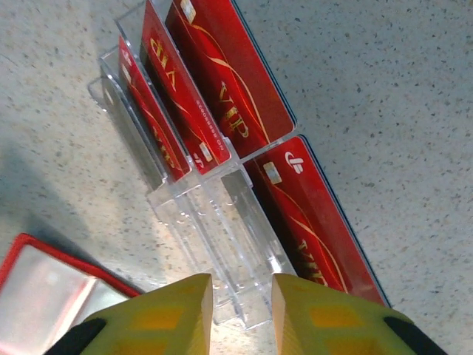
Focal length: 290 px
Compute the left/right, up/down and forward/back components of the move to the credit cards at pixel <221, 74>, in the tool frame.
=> left by 10 millimeters, up by 56 millimeters and forward by 80 millimeters
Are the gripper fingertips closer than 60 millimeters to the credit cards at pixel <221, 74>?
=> no
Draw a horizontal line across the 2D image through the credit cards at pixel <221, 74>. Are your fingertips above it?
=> no
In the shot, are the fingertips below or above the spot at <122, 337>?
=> above
